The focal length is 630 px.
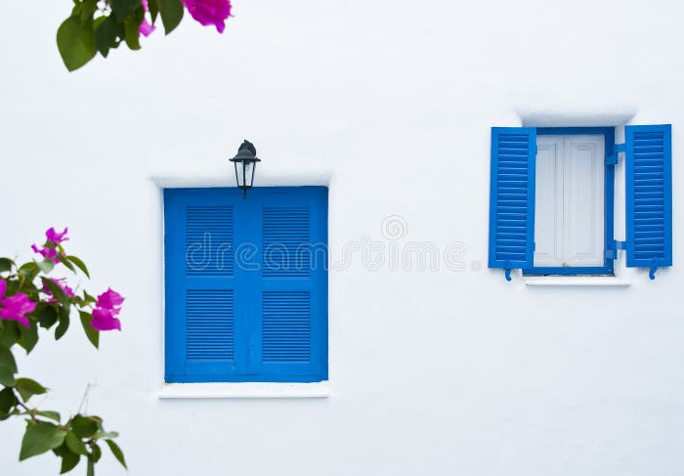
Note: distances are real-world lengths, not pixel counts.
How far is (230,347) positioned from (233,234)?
66 centimetres

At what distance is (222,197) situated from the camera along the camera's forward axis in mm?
3607

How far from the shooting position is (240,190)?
361 centimetres

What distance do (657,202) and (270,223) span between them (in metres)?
2.16

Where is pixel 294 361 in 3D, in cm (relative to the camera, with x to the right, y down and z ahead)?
(-28, 72, 366)

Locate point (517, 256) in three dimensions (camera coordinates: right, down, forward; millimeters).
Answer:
(960, 102, 3439)

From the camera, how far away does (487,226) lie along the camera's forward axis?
11.5ft

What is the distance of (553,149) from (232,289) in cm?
204

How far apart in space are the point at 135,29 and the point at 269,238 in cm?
248

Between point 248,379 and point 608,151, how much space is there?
2.47 metres

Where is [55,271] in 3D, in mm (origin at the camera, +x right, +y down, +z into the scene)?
(-1523, 176, 3298)

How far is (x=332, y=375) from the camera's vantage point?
3.52m

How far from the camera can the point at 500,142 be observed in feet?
11.3

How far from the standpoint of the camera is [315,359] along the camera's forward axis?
3.66m

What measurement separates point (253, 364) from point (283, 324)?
0.29 m

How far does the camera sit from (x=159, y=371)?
11.6ft

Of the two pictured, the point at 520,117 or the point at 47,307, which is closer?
the point at 47,307

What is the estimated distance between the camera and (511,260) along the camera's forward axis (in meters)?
3.44

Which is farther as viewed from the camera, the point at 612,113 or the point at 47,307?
the point at 612,113

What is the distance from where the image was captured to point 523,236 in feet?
11.3
